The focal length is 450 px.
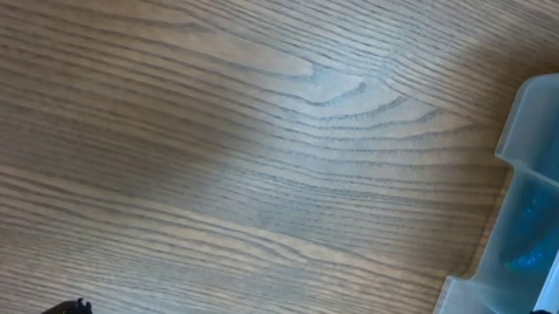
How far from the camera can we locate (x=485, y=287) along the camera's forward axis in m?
0.347

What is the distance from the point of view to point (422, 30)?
1.014 feet

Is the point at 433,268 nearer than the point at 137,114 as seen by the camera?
No

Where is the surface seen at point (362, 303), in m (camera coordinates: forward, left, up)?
(0.343, -0.065, -0.115)

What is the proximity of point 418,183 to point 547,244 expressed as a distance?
101mm

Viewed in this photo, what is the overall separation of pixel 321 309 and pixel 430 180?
130 millimetres

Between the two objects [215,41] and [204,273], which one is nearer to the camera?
[215,41]

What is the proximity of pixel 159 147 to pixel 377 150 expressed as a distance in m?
0.152

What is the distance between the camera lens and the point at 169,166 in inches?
12.01

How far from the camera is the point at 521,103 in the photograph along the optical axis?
0.323m

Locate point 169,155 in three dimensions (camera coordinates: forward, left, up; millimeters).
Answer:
(304, 74, 1)

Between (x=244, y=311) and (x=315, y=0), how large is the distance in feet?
0.748

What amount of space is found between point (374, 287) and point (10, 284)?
10.19 inches

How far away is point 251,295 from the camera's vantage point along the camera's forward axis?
33.0 centimetres

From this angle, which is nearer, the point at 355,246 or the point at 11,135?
the point at 11,135

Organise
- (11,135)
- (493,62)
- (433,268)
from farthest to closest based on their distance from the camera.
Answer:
(433,268) > (493,62) > (11,135)

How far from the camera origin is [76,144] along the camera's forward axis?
11.62 inches

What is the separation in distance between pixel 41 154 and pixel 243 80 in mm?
138

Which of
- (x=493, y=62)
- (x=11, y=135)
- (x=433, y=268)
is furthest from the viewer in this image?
(x=433, y=268)

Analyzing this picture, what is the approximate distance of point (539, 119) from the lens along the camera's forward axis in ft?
1.006

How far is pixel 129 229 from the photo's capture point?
1.016 ft

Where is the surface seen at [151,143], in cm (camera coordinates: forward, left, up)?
(30.1, 8.4, 0.9)

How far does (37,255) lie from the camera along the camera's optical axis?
1.001 ft
